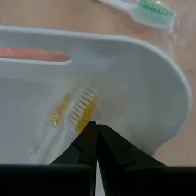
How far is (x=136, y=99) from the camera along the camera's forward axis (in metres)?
0.135

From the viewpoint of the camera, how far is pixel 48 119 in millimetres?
129

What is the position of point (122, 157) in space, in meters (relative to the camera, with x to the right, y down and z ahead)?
(0.009, 0.022, 0.065)

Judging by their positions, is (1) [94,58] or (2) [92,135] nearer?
(2) [92,135]

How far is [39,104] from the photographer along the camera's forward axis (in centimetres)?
12.9

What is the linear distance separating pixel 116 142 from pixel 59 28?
0.098 m

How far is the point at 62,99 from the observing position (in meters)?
0.130

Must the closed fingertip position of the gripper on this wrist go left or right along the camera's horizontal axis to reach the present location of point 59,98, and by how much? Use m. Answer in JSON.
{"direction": "left", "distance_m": 0.029}

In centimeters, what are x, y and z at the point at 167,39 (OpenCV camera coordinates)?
(5.3, -4.5, 14.1)

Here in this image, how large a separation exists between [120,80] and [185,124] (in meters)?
0.061

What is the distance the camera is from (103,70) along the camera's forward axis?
0.437 ft

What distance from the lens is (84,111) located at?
13.1cm

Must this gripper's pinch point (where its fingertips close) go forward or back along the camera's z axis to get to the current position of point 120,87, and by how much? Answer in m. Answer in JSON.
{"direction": "forward", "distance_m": 0.025}

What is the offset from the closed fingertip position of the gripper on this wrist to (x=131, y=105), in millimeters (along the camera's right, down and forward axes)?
(26, -13, 25)

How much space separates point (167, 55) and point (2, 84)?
0.416ft

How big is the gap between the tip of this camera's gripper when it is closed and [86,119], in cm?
2.3

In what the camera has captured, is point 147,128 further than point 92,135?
Yes

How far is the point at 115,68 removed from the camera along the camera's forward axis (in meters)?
0.134

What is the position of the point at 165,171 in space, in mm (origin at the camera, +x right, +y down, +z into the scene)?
(14, 15, 38)

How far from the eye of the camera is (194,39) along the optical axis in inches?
5.65

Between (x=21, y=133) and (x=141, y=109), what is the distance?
92 millimetres

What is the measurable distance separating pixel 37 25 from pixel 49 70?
3.6cm

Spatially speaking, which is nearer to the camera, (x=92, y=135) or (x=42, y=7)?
(x=92, y=135)

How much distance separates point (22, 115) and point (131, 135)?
0.272 feet

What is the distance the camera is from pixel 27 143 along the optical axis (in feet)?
0.416
